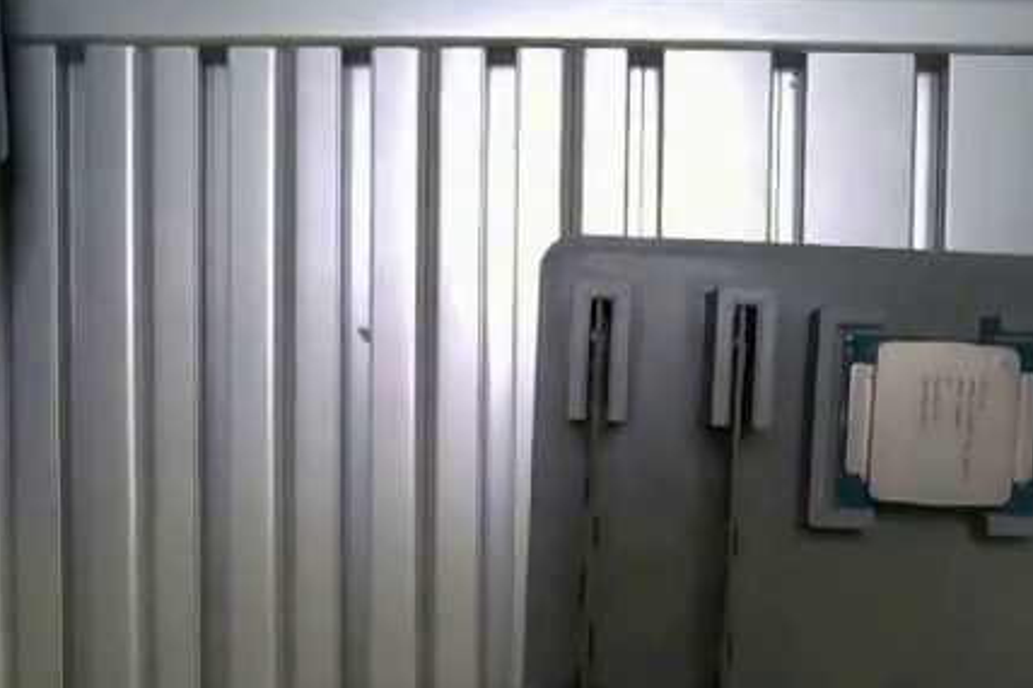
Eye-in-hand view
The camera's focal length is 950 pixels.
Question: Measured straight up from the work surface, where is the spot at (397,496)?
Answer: The spot at (397,496) is 0.000 metres above the work surface.

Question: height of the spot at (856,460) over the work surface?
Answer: Measured up from the work surface, the spot at (856,460) is at 0.021 metres.

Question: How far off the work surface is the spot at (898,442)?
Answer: The spot at (898,442) is 0.022 metres above the work surface.

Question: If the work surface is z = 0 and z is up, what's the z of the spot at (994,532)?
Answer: Relative to the work surface, the height of the spot at (994,532) is 0.018 metres.

